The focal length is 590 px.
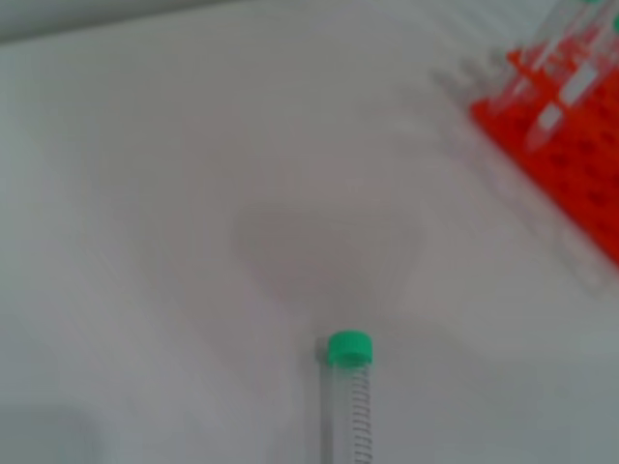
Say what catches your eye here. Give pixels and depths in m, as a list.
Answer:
- rack (571, 156): 0.352 m

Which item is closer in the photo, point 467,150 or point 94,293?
point 94,293

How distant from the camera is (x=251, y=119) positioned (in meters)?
0.329

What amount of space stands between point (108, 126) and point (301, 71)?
0.121 m

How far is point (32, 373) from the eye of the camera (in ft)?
0.759

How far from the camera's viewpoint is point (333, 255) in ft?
0.955

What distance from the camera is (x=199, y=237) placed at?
0.921 feet

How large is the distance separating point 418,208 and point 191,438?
0.550ft

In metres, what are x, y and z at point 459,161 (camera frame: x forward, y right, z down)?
(0.348, 0.092, -0.043)

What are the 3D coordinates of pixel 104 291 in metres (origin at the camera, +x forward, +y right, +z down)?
(0.256, -0.086, 0.025)

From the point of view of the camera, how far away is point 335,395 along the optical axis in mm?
252

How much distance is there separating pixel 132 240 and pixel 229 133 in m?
0.084

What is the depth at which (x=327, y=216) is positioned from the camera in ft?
0.996

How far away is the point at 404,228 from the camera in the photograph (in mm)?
310

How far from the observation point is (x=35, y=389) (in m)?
0.228

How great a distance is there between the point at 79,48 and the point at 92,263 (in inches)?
5.40

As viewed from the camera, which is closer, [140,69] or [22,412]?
[22,412]
